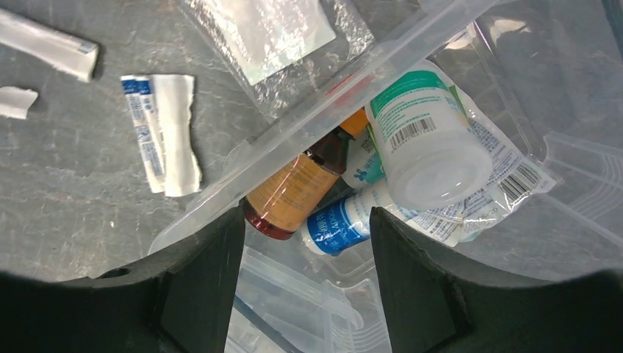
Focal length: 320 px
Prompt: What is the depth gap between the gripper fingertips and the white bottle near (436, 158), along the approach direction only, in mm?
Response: About 9 mm, forward only.

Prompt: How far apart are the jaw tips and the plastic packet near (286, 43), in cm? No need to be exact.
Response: roughly 12 cm

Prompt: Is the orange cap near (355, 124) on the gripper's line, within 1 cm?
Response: no

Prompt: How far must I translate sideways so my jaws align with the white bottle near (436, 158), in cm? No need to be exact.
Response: From here, 5 cm right.

